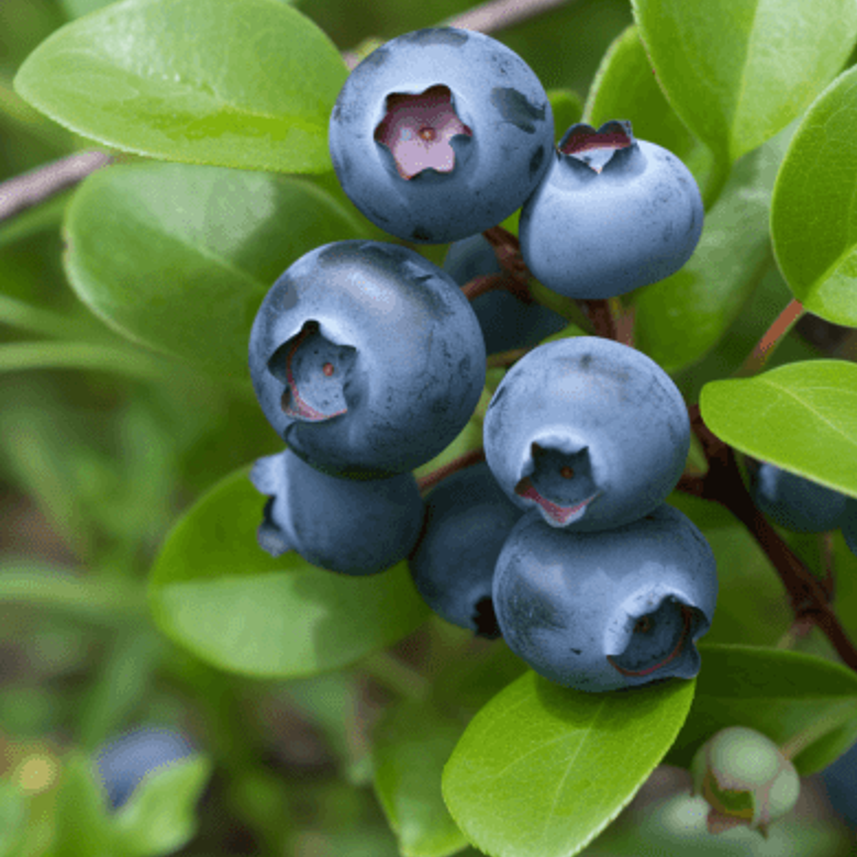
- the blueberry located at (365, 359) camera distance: 0.091 meters
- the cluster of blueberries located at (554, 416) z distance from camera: 0.090 meters
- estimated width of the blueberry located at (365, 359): 0.012 meters
